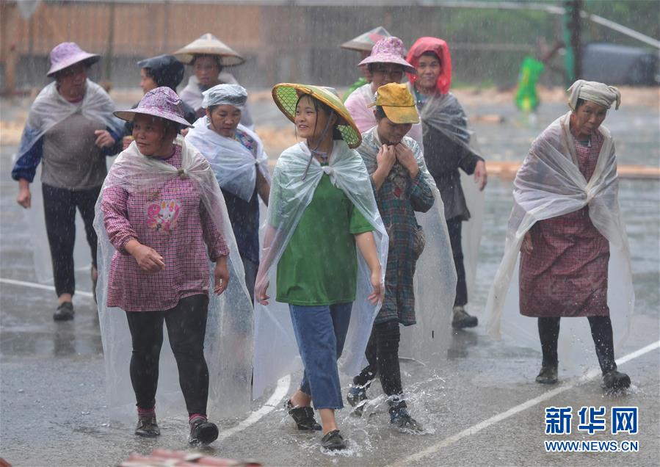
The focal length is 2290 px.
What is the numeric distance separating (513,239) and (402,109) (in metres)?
2.50

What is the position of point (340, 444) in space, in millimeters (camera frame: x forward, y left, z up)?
(10656, -48, -983)

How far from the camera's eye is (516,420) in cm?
1190

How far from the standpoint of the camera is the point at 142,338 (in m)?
11.0

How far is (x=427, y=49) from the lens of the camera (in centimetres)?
1493

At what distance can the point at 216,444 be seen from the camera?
435 inches

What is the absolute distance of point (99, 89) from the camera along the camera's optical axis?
16597mm

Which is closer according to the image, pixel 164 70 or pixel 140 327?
pixel 140 327

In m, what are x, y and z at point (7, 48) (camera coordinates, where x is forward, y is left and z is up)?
(68.82, 9.70, 5.58)

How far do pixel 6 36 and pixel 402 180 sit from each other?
59146 millimetres

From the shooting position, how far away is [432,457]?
420 inches

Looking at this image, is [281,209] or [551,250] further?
[551,250]

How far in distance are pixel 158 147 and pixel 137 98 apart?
54.7 metres

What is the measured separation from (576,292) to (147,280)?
339 centimetres

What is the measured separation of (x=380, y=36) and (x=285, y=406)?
5.87m

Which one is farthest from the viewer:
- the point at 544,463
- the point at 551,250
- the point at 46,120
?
the point at 46,120

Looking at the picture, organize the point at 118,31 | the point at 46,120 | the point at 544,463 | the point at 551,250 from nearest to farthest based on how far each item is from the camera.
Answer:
the point at 544,463, the point at 551,250, the point at 46,120, the point at 118,31

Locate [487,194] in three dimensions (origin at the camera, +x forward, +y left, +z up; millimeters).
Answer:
(31352, -2163, 538)

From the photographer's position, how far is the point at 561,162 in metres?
13.2

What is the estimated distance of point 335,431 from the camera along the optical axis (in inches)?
420

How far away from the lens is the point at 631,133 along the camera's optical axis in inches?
2085

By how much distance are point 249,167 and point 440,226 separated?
1.15m

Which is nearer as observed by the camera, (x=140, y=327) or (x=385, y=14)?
(x=140, y=327)
